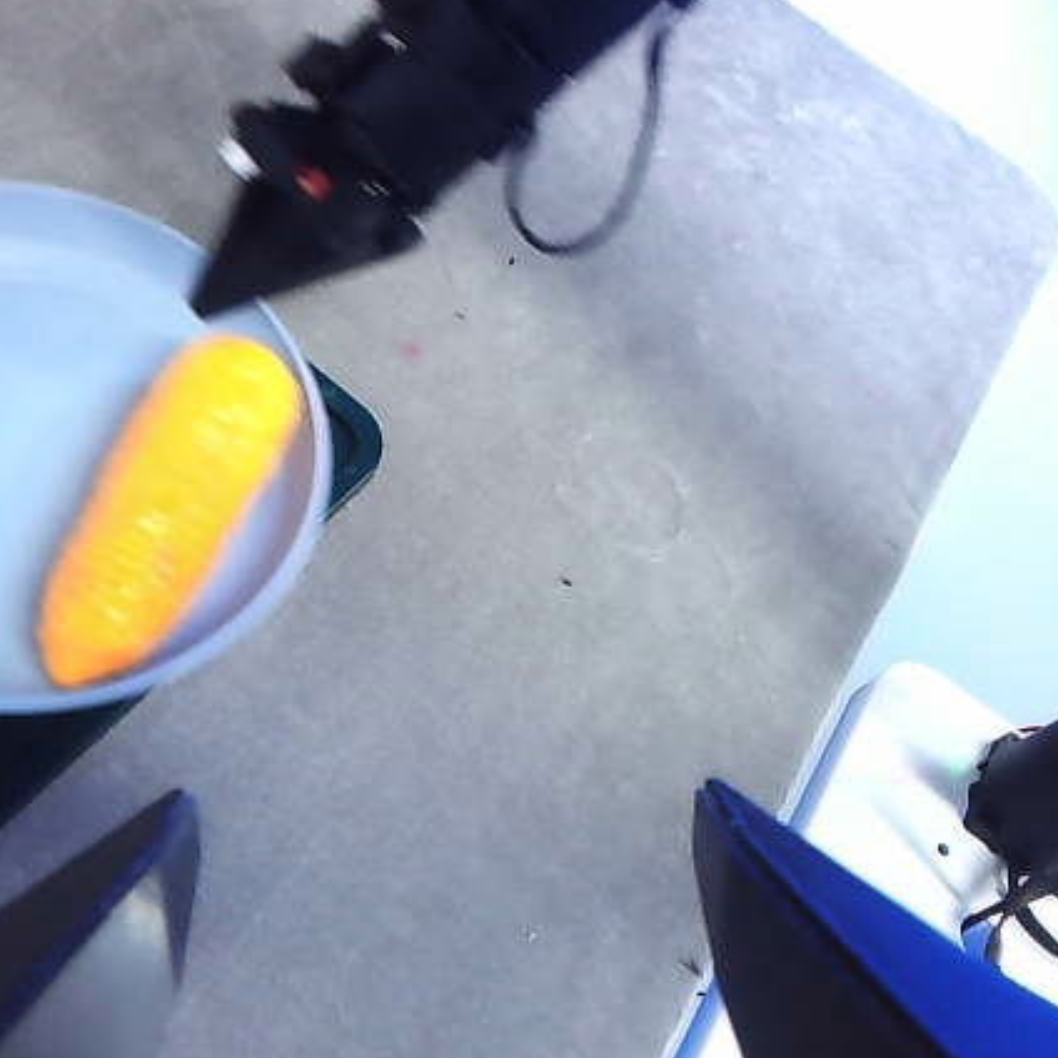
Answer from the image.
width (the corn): 51 millimeters
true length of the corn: 145 millimeters
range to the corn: 410 millimeters
